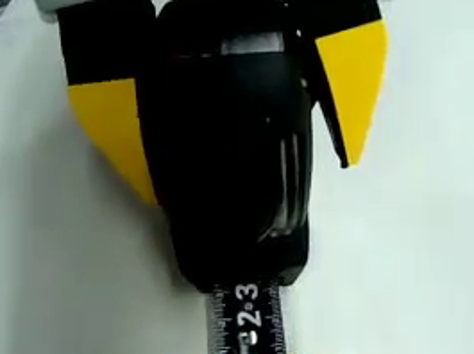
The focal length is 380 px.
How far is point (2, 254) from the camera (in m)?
0.148
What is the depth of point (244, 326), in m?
0.122
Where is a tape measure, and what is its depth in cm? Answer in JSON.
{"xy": [247, 331], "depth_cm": 12.1}
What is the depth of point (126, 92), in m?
0.097
